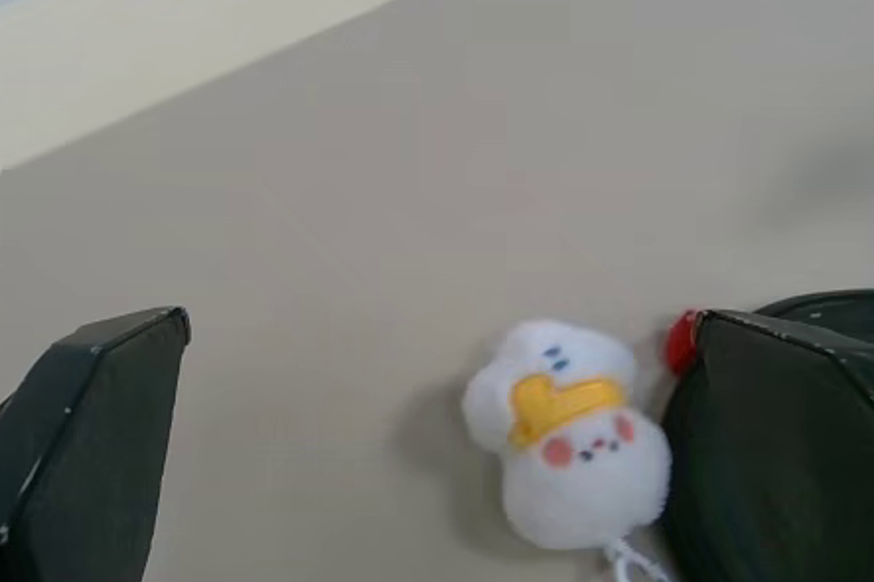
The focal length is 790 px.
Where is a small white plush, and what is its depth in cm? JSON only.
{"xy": [569, 431], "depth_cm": 21.8}
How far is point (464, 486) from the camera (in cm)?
23.6
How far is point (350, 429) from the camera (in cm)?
25.0
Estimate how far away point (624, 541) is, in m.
0.221
